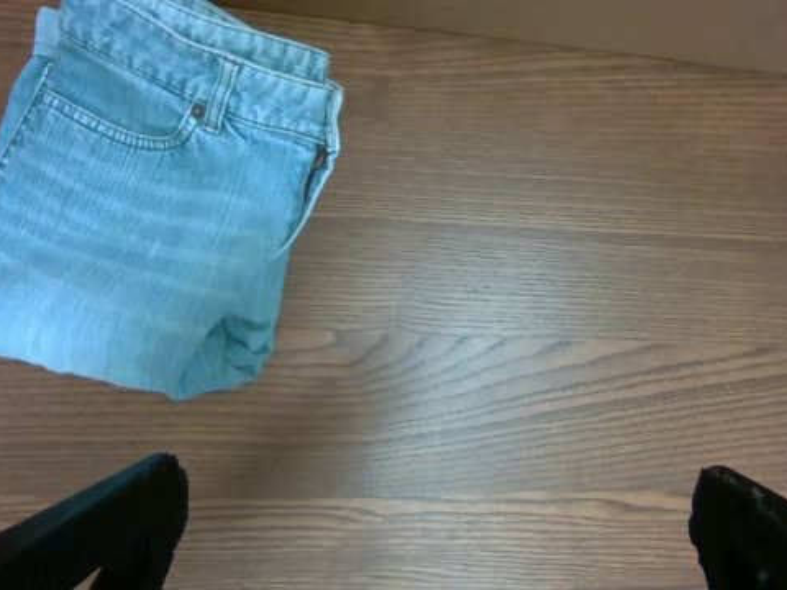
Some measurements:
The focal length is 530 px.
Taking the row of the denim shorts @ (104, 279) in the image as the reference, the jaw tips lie below it.
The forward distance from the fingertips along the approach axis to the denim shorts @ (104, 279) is 23.7 cm.
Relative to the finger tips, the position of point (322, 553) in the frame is lower.
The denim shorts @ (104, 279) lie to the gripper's left.
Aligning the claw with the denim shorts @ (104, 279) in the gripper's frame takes 21.7 cm left and 6.7 cm down.
